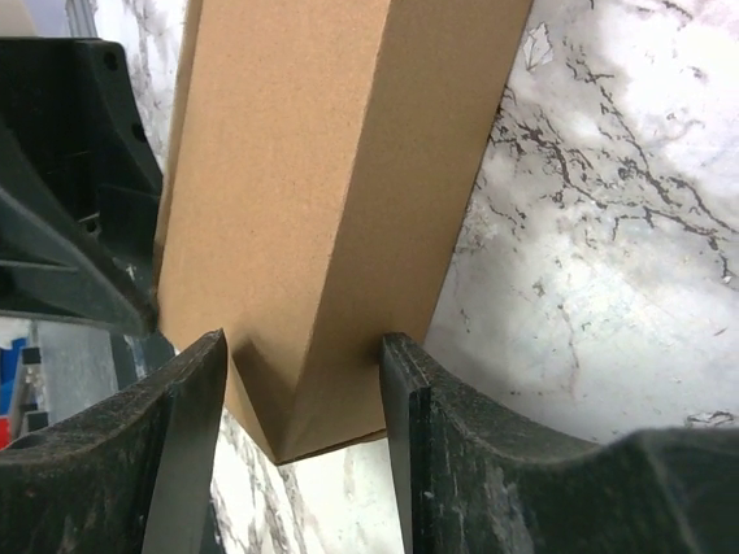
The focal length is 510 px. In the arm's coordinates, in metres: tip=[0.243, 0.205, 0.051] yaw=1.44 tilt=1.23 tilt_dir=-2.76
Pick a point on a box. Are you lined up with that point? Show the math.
Box: at (342, 87)
Spot straight below the gripper: (302, 341)
Offset right in the picture ≈ 0.035 m
Offset up in the picture ≈ 0.060 m
Picture right, in the arm's axes = (cos(yaw), sin(yaw)) = (cos(1.44), sin(1.44)) = (0.130, 0.991)
Picture up, in the arm's axes = (-sin(yaw), cos(yaw)) = (-0.991, 0.130)
Move = offset right × picture right + offset up × picture up = 0.035 × (0.130, 0.991) + 0.060 × (-0.991, 0.130) = (-0.055, 0.042) m
Goal = tip + move = (0.243, 0.205) + (-0.055, 0.042) = (0.188, 0.247) m
Length of the move = √((-0.055)² + 0.042²) = 0.069 m
Lined up (within 0.02 m)? 0.069 ≥ 0.02, so no
